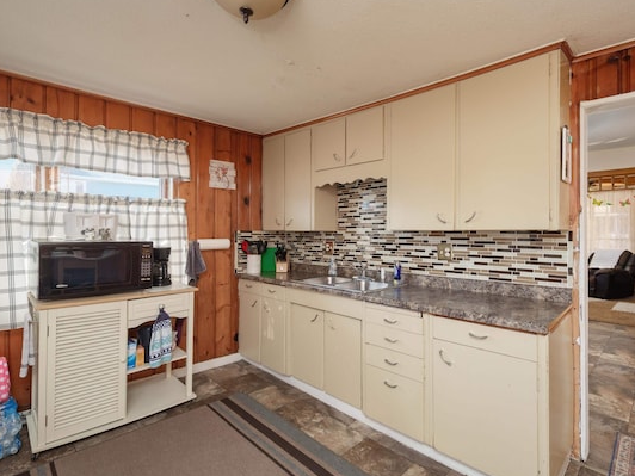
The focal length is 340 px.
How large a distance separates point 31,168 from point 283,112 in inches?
71.8

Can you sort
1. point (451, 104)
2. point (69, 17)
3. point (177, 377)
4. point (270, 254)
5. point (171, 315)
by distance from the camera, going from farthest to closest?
1. point (270, 254)
2. point (177, 377)
3. point (171, 315)
4. point (451, 104)
5. point (69, 17)

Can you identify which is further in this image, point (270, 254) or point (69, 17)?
point (270, 254)

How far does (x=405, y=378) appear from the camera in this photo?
6.51ft

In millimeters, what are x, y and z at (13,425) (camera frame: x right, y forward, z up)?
(-1761, 2057, -1090)

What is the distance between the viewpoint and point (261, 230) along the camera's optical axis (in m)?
3.61

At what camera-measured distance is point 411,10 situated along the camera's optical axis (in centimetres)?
150

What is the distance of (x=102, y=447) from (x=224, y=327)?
1.37 metres

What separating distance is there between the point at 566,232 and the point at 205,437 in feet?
8.29

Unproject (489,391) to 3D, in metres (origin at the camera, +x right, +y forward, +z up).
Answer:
(0.85, 1.62, -0.76)

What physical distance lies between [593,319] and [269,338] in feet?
15.7

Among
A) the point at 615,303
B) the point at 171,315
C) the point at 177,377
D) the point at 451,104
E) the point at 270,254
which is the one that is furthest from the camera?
the point at 615,303

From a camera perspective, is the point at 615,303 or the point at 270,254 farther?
the point at 615,303

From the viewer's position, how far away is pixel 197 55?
198 centimetres

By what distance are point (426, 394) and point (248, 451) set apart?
43.3 inches

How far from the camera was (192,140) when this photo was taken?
3.12m

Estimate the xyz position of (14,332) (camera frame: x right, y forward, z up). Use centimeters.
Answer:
(-198, 232, -62)

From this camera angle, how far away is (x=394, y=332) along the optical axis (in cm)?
203

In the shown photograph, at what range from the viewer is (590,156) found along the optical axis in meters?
5.97

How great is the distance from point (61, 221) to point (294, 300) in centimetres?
174

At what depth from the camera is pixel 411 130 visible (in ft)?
7.46

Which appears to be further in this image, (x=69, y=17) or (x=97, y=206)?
(x=97, y=206)

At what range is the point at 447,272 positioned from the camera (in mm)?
2401
